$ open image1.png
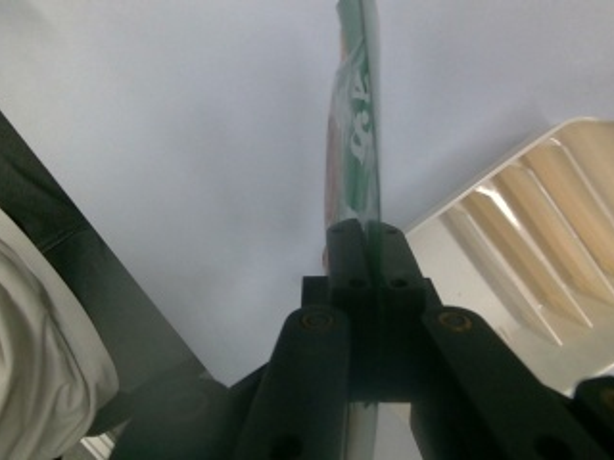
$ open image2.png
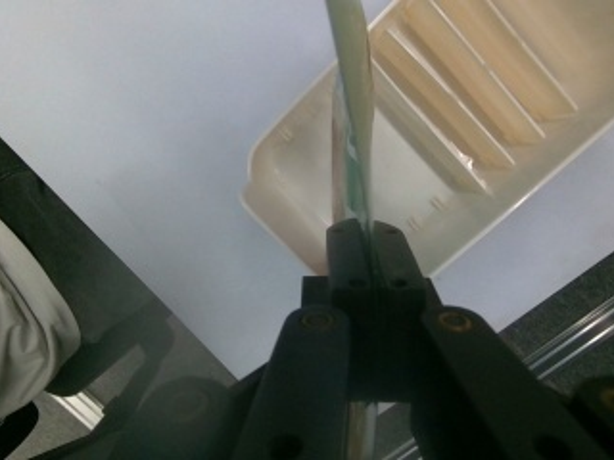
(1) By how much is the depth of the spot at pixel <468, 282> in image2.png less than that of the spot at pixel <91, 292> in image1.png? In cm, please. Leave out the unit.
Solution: 15.8
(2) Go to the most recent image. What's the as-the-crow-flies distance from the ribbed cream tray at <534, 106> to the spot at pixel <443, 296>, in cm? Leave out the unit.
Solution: 16.9
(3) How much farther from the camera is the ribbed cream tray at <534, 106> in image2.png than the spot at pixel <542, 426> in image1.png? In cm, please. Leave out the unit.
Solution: 24.9
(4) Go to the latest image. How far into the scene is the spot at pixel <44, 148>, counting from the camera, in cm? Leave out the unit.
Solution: 36.2
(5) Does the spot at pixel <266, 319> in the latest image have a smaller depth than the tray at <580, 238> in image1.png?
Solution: No
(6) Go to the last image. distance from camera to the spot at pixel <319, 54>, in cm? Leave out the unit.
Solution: 32.2
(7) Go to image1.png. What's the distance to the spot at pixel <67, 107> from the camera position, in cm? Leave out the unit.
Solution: 35.8
